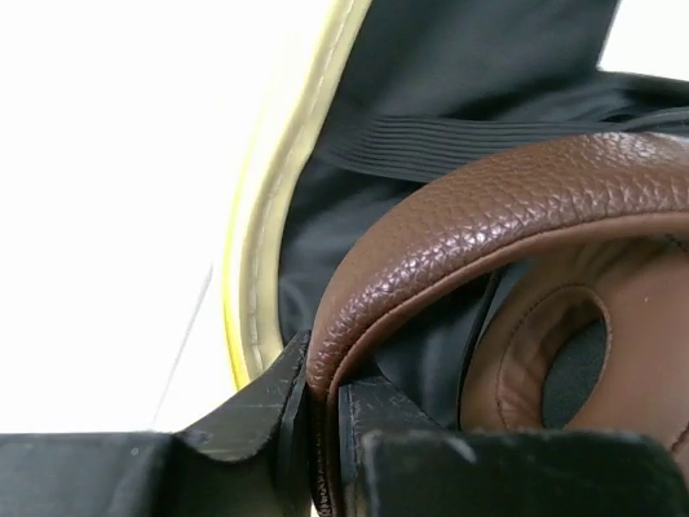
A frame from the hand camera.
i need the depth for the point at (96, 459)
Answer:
About 3.3 centimeters from the camera.
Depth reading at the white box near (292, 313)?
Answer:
I don't see the white box anywhere in the frame.
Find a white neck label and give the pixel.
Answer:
I can't tell, because I don't see any white neck label.
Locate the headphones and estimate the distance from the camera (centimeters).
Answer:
(539, 208), 8.0 centimeters
